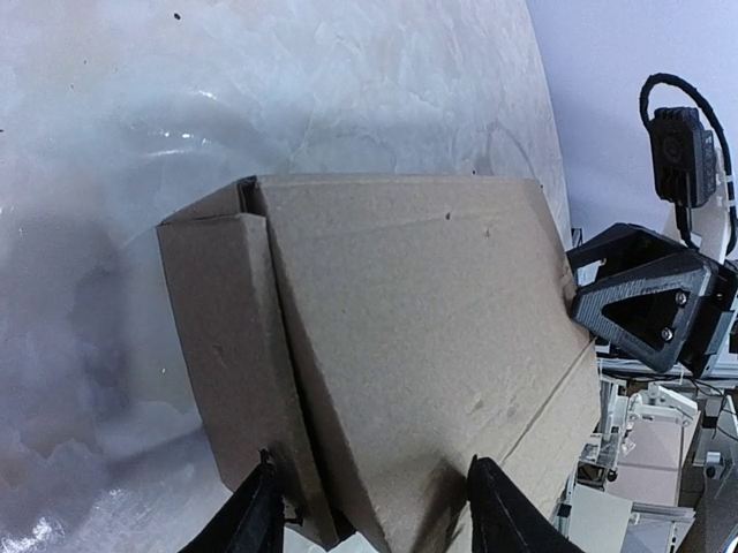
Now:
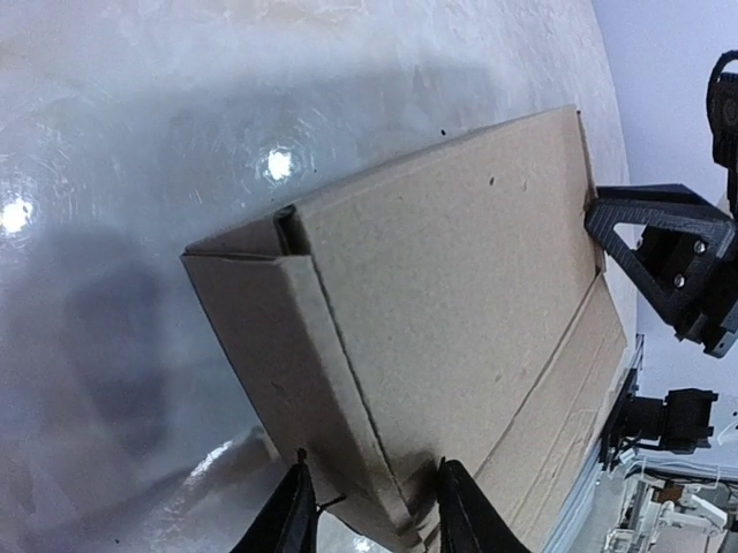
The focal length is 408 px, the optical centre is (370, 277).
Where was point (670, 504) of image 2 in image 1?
[638, 396]
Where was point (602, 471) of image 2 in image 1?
hidden
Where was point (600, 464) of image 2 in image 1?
hidden
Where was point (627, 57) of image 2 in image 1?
out of view
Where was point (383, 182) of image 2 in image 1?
moved
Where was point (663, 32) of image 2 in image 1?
out of view
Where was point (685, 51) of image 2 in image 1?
out of view
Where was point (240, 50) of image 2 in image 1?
out of view
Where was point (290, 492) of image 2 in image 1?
on the gripper
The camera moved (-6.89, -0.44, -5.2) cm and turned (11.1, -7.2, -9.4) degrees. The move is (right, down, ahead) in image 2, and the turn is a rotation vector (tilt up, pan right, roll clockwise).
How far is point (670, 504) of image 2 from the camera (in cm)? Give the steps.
Same point in image 1: (638, 396)
Lens distortion: too large to triangulate
Depth by eye ≈ 99.4 cm
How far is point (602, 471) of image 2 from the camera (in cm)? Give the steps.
Same point in image 1: hidden, so can't triangulate
Depth by eye ≈ 44.5 cm
